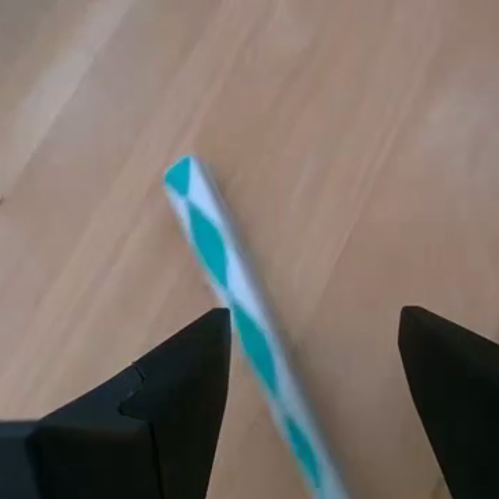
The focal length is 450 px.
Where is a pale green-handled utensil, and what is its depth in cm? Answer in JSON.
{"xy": [198, 205], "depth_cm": 15.0}
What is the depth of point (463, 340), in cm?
8.4
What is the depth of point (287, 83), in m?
0.17
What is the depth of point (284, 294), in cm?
13.8
